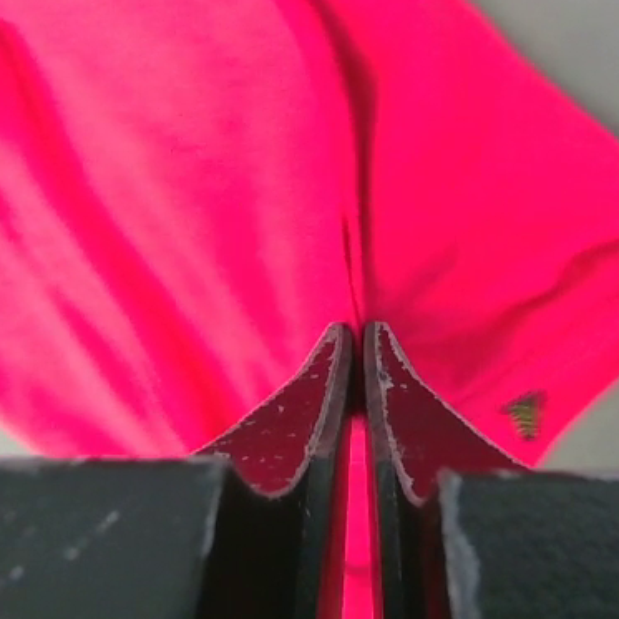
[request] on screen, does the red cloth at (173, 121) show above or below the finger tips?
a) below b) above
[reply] b
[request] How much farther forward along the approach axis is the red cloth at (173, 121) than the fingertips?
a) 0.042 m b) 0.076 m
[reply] b
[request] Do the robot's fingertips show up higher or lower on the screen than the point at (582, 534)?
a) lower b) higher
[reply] b
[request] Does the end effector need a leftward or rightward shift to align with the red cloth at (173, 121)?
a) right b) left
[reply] b
